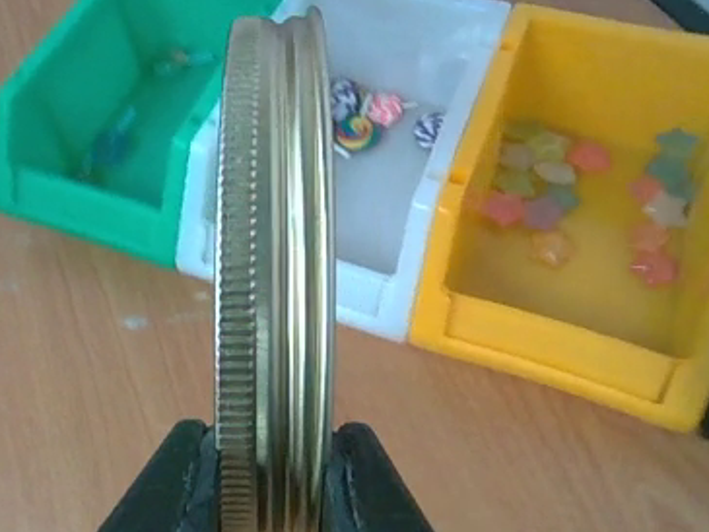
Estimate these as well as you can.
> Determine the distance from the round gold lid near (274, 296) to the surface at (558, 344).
27.3 centimetres
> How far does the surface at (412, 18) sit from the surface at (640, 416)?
23.2 centimetres
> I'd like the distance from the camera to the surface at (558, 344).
33.4 centimetres
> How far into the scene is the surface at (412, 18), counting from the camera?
41.8 centimetres
